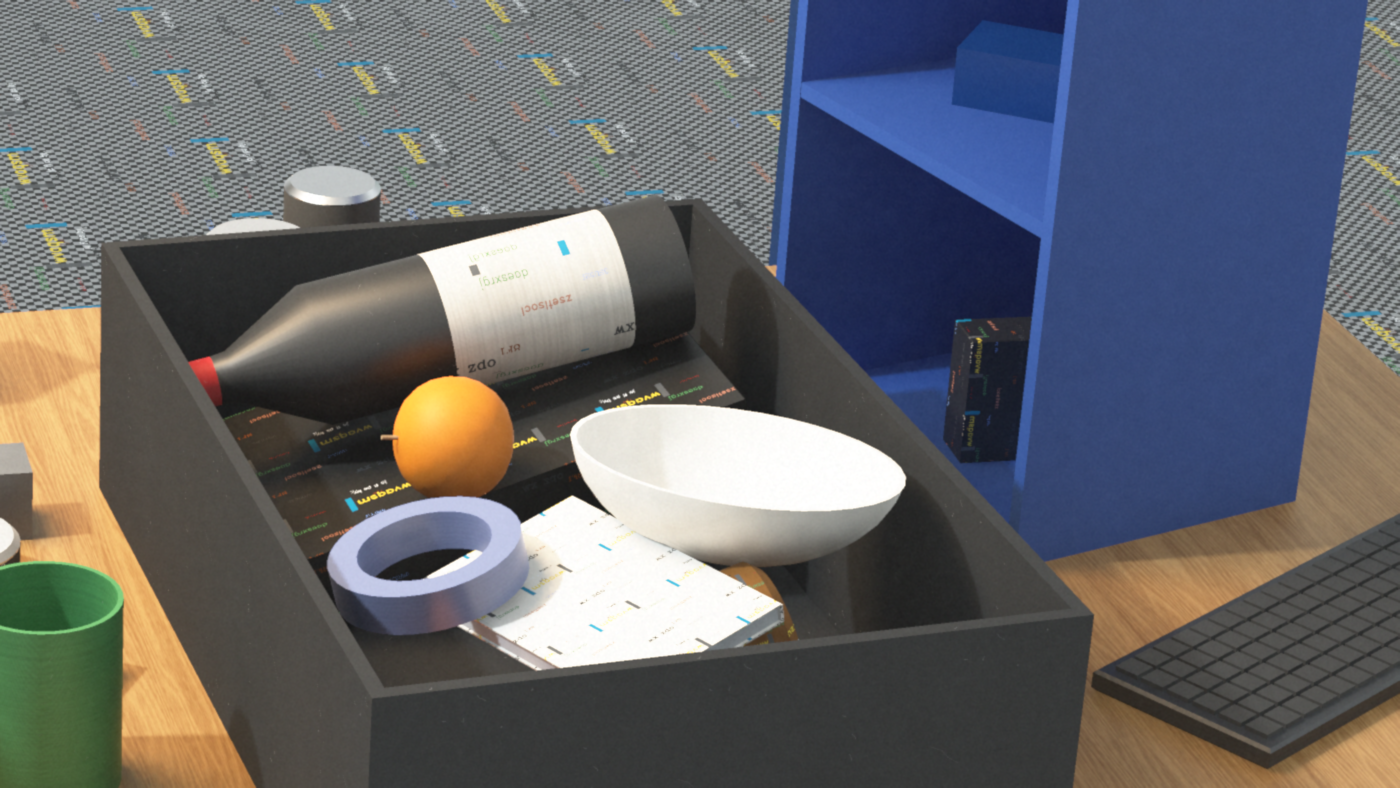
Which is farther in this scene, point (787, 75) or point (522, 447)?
point (787, 75)

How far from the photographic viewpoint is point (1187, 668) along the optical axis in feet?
8.026

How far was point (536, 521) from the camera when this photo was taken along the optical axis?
2298 millimetres

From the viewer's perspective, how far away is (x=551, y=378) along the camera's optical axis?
253.4 cm

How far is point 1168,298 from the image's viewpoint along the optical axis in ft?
8.435

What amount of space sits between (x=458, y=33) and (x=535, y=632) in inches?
160.74

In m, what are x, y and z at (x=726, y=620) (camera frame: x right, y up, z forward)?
(0.014, -0.122, 2.194)

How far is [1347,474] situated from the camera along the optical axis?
275.5 cm

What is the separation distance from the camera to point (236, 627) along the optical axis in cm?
228.6

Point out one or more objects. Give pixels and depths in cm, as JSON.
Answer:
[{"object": "bottle", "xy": [463, 315], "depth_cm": 246.2}]

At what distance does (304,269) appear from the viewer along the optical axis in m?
2.581

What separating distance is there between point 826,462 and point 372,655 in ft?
0.969

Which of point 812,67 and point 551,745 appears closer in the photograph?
point 551,745

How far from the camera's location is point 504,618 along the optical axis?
87.24 inches

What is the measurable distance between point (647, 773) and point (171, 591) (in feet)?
1.452

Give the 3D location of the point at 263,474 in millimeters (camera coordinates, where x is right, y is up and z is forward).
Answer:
(-268, -50, 2501)

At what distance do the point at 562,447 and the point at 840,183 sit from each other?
38.4 cm

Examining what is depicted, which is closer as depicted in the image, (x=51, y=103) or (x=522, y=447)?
(x=522, y=447)
